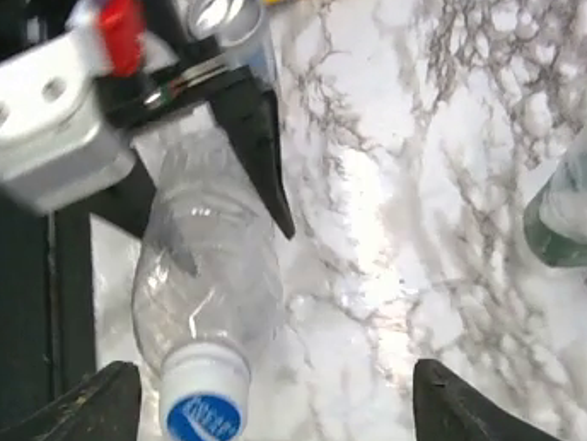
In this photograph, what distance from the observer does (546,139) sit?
21.17 inches

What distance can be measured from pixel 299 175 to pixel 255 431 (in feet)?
0.66

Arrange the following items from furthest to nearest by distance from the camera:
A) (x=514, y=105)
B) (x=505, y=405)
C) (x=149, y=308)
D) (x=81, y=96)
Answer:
1. (x=514, y=105)
2. (x=505, y=405)
3. (x=149, y=308)
4. (x=81, y=96)

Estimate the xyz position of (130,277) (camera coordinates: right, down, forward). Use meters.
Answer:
(-0.127, 0.045, 0.521)

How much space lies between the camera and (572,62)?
56.0 cm

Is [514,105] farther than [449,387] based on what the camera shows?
Yes

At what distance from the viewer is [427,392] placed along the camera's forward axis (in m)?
0.13

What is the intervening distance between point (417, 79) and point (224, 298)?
0.37 metres

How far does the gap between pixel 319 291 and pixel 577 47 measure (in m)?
0.30

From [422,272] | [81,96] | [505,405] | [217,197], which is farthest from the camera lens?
[422,272]

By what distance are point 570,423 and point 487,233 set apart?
15.1 cm

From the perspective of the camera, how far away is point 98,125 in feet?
0.69

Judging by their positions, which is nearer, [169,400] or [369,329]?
[169,400]

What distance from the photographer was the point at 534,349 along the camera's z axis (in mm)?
479

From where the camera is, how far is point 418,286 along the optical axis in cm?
50.2

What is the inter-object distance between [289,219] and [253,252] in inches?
3.15

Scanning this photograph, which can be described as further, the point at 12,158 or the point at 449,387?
the point at 12,158

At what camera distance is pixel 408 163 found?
21.22 inches

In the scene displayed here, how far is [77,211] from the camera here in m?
0.55

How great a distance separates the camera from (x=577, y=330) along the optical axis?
481 mm

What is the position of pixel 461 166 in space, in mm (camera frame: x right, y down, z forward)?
(133, -42, 534)

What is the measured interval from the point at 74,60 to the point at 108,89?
0.02m

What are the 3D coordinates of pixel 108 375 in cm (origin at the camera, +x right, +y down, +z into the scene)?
(-3.7, 3.1, 13.0)
